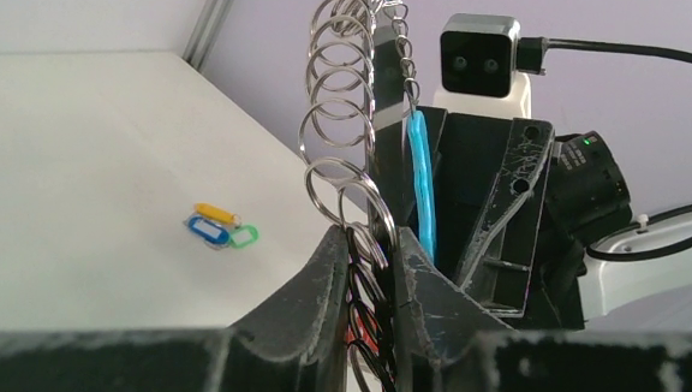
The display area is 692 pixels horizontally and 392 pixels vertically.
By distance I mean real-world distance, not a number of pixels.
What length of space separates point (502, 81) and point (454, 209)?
0.08 metres

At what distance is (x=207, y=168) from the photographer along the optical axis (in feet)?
2.33

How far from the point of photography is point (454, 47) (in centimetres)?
28.7

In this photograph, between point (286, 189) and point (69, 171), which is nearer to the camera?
point (69, 171)

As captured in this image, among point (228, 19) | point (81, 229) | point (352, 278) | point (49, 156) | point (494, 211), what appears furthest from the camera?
point (228, 19)

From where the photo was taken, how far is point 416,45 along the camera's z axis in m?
0.78

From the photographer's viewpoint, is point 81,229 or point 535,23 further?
point 535,23

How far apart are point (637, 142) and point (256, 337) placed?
73.0cm

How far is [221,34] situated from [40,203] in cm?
51.4

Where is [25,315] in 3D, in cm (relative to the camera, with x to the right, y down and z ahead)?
(-25.5, 9.5, 43.2)

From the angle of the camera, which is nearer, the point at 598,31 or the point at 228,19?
the point at 598,31

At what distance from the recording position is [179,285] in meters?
0.53

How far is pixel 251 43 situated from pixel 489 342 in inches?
36.77

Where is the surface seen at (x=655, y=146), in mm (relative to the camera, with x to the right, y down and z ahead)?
(416, -67, 666)

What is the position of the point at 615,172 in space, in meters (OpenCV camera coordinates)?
(0.172, -0.015, 0.319)

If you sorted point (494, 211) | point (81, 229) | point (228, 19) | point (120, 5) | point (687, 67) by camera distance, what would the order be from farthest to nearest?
point (228, 19), point (120, 5), point (687, 67), point (81, 229), point (494, 211)

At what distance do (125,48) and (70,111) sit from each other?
21.9 centimetres

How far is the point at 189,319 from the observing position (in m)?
0.51

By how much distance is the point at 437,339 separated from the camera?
74 mm

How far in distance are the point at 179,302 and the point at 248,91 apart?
0.51 meters

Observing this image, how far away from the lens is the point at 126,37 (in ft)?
2.67

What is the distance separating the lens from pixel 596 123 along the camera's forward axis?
0.69 meters

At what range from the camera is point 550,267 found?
350 mm
